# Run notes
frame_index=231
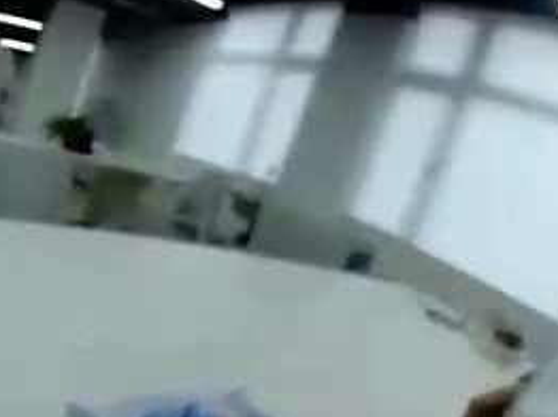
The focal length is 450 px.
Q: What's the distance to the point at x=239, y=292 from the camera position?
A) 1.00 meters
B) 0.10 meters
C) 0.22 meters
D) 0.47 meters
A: A) 1.00 meters
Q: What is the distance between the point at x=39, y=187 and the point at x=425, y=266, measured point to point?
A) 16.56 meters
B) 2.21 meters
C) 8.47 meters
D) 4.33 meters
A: B) 2.21 meters
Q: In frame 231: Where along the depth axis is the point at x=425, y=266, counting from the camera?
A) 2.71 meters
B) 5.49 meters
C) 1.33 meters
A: A) 2.71 meters
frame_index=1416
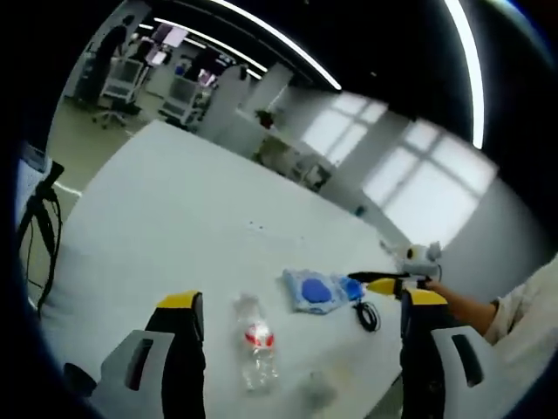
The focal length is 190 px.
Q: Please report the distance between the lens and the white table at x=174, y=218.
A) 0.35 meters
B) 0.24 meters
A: A) 0.35 meters
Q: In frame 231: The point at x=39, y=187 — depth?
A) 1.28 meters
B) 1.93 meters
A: A) 1.28 meters
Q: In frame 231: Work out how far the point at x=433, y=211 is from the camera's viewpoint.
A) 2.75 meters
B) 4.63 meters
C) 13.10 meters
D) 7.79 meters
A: A) 2.75 meters
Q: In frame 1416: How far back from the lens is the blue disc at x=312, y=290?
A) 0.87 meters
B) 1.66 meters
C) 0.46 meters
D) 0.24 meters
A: C) 0.46 meters
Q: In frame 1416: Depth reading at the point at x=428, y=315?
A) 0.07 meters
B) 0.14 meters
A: A) 0.07 meters
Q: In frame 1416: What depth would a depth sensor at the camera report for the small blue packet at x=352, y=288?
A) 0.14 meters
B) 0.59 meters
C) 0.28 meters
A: B) 0.59 meters
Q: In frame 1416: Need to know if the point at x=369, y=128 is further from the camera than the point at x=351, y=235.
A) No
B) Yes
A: B) Yes
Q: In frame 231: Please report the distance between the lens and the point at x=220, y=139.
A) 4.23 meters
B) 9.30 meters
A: A) 4.23 meters
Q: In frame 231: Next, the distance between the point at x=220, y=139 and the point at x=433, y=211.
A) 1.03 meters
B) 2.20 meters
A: B) 2.20 meters
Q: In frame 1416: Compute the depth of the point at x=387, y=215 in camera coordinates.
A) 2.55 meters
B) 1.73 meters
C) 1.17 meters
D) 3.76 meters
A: A) 2.55 meters
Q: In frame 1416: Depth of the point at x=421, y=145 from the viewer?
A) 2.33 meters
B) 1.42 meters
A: A) 2.33 meters
